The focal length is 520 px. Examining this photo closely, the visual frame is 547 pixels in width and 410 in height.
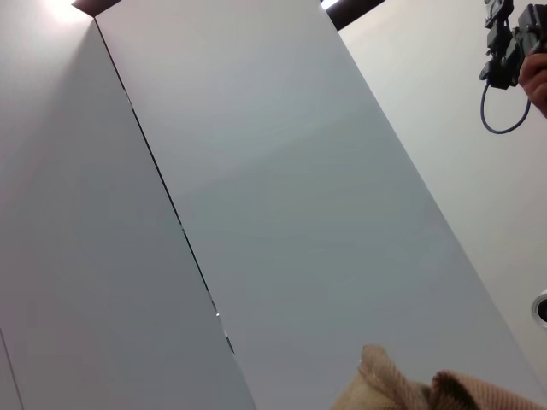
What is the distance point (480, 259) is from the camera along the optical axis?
7.089ft

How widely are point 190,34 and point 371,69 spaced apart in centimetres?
148.8

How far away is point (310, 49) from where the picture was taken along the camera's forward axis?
38.27 inches

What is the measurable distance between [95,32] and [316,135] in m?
0.510

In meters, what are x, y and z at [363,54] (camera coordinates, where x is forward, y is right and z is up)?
(2.381, 0.437, 0.698)

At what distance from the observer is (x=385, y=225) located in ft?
2.997

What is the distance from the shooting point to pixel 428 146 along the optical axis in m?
2.250

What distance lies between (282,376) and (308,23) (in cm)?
64.9

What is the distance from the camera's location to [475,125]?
2.197m

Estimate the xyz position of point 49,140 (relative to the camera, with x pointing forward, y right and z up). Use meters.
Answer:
(0.784, -0.326, 0.100)

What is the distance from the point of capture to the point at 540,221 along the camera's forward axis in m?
2.103

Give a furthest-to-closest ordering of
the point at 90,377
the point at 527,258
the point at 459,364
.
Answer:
the point at 527,258
the point at 459,364
the point at 90,377

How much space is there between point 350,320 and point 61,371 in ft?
1.600

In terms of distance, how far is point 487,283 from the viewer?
84.53 inches

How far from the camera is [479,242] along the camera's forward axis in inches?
85.25

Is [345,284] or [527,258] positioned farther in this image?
[527,258]

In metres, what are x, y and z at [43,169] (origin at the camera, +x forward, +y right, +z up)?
(0.742, -0.317, 0.054)

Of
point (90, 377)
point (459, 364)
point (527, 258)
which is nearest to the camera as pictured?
point (90, 377)

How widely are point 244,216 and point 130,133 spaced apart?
27.3 cm

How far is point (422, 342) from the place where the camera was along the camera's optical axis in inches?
34.51

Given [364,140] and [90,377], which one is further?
[364,140]

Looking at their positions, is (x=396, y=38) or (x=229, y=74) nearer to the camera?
(x=229, y=74)

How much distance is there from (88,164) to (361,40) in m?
1.844
